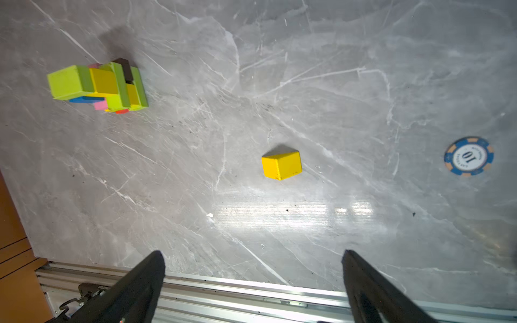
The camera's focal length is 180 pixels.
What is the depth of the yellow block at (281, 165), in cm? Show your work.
Physical size ≈ 3.1 cm
Endpoints: (280, 154), (284, 178)
Size in pixels = √((284 - 280)² + (178 - 154)²) = 24 px
Depth = focal length × physical size / size in pixels = 180 × 3.1 / 24 = 23.2 cm
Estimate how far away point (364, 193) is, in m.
0.238
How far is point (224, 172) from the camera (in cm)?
29.3
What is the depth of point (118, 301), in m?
0.065
